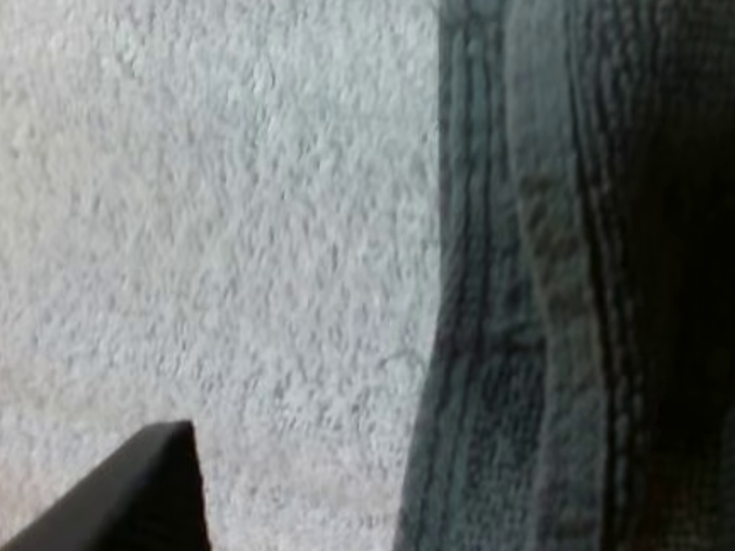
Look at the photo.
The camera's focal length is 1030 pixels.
- So how far away from us is the spot at column 603, row 373 in this picture? Measure in cm.
- 15.1 cm
- The spot at column 222, row 414: how much farther than the towel @ column 662, row 172? Measure in cm.
- 8.8 cm
- The spot at column 344, row 395 and the spot at column 101, row 364: which of them is farther from the lens?
- the spot at column 101, row 364
